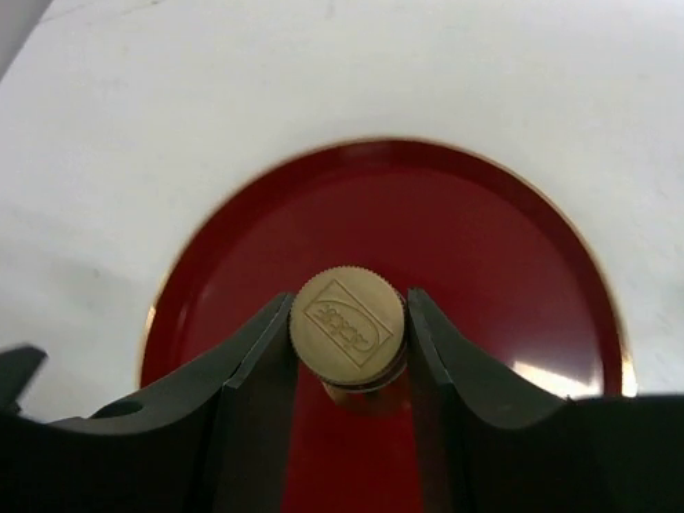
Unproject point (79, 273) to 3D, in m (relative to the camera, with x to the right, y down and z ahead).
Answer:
(-0.201, 0.013, 0.426)

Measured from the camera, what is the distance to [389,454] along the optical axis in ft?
1.086

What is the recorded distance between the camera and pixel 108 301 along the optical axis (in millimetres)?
412

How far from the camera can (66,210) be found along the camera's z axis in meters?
0.450

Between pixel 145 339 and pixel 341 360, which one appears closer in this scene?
pixel 341 360

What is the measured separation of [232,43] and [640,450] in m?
0.495

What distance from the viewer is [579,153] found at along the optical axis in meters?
0.367

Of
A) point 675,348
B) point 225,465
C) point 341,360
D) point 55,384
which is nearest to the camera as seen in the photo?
point 225,465

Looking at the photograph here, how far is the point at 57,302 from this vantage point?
1.385 feet

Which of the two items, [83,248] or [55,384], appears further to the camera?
[83,248]

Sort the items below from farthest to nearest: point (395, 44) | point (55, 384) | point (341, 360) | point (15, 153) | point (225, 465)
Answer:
point (15, 153)
point (395, 44)
point (55, 384)
point (341, 360)
point (225, 465)

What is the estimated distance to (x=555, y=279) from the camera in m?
0.341

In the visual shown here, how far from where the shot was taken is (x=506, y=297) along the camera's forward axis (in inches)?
13.57

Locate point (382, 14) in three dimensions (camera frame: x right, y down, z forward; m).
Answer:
(0.034, -0.203, 0.445)

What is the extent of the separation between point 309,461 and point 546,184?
0.240 meters

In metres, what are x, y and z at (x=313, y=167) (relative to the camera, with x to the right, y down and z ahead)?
(-0.020, -0.064, 0.392)

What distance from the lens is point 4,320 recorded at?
428mm

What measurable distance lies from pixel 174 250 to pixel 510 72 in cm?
28.8

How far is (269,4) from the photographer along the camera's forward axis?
476mm

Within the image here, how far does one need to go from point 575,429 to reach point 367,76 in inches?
16.69

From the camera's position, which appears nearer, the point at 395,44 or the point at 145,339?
the point at 145,339

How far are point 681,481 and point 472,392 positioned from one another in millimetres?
49

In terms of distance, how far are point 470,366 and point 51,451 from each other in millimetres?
66
